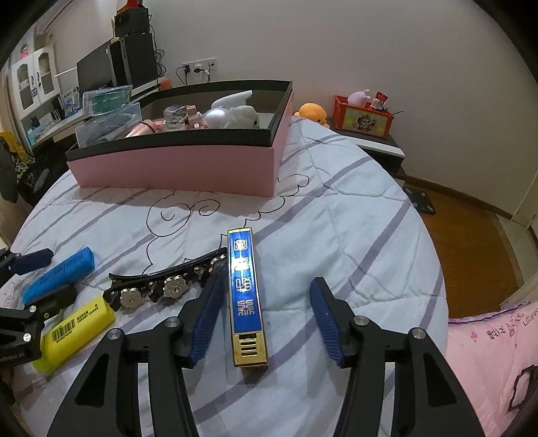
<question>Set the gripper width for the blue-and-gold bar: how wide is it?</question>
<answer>1.5 centimetres</answer>
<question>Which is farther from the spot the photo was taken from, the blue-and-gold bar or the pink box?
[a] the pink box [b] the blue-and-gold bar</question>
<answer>a</answer>
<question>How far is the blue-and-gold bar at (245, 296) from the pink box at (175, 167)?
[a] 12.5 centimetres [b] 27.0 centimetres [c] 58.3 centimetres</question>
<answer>a</answer>
